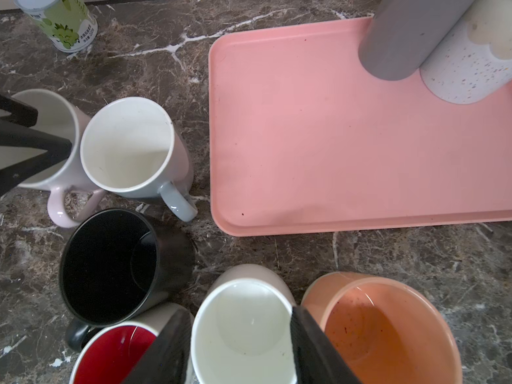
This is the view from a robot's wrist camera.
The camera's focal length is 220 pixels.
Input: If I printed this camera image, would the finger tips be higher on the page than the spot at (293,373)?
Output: Yes.
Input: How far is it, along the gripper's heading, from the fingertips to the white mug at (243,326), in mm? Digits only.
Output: 89
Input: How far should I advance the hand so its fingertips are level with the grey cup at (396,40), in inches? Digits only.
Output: 9.0
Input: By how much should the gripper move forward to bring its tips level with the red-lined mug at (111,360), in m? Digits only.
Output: 0.052
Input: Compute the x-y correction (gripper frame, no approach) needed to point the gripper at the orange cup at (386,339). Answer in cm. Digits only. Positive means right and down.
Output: (13.7, 11.7)
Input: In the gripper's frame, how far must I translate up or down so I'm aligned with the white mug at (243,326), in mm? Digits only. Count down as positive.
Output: 137
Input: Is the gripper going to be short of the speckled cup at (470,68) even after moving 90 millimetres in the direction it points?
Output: Yes.
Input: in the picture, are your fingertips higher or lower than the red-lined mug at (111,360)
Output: Higher.
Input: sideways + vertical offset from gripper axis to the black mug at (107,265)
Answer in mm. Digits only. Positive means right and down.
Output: (-129, 67)
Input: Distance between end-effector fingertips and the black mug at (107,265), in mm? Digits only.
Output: 177
